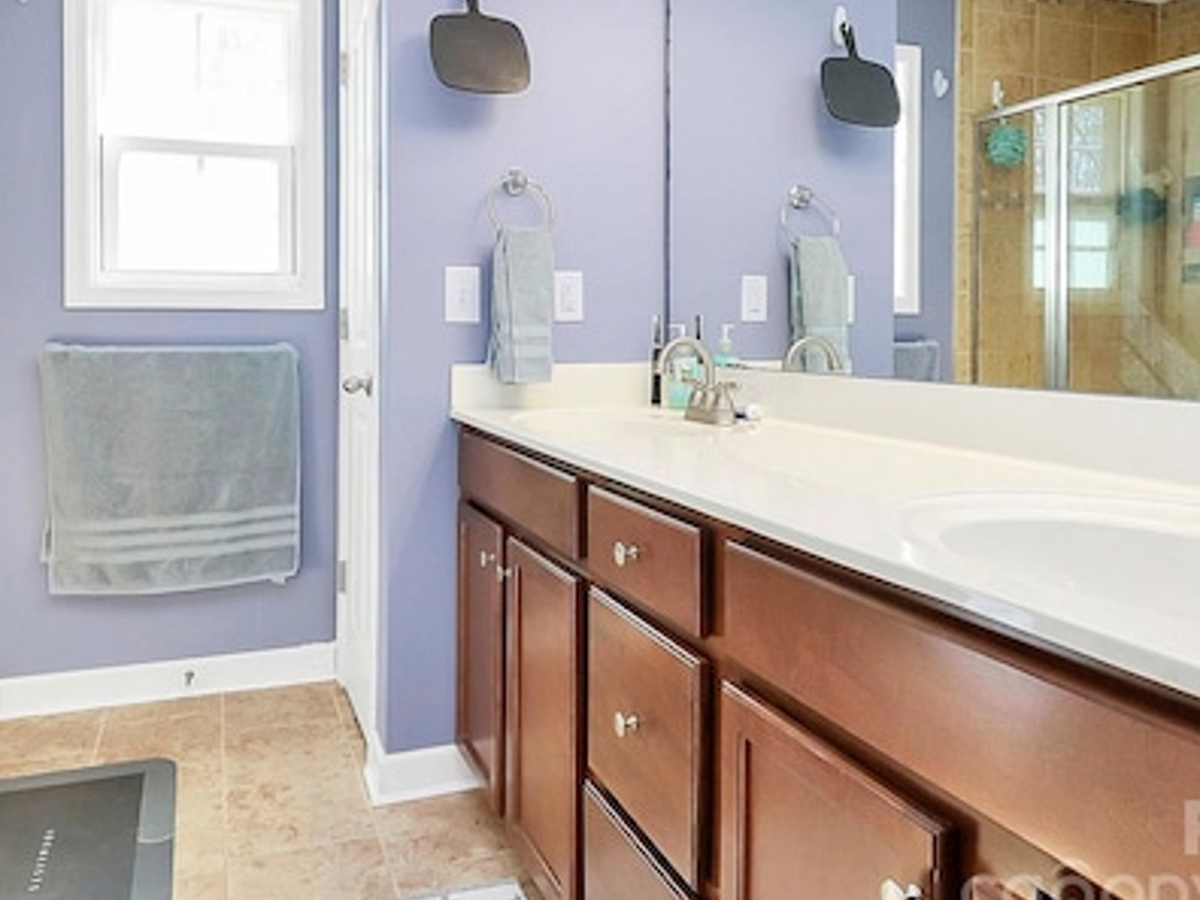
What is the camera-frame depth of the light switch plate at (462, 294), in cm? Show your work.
Edge pixels: (462, 265), (463, 324)
True size across the line of sight: about 13.4 cm
Size in the image = sqrt((463 - 462)^2 + (324 - 265)^2) = 59 px
Focal length: about 900 px
Depth = focal length * true size / size in the image = 900 * 13.4 / 59 = 204.4 cm
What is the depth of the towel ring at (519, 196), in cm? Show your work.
Edge pixels: (486, 207), (554, 207)
True size across the line of sight: about 16.0 cm
Size in the image = 554 - 486 = 68 px
Depth = focal length * true size / size in the image = 900 * 16.0 / 68 = 211.8 cm
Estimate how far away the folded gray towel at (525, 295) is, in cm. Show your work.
Edge pixels: (524, 226), (520, 384)
True size across the line of sight: about 35.4 cm
Size in the image = sqrt((524 - 520)^2 + (384 - 226)^2) = 158 px
Depth = focal length * true size / size in the image = 900 * 35.4 / 158 = 201.6 cm
